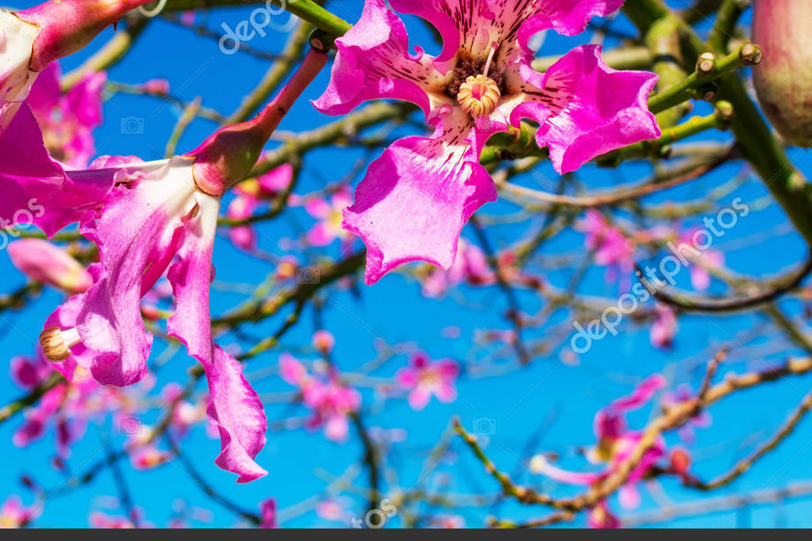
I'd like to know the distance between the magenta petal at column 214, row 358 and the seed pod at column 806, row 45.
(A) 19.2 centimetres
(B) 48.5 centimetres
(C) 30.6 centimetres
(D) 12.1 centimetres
A

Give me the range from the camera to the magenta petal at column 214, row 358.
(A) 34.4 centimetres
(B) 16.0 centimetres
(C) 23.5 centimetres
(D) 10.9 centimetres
A

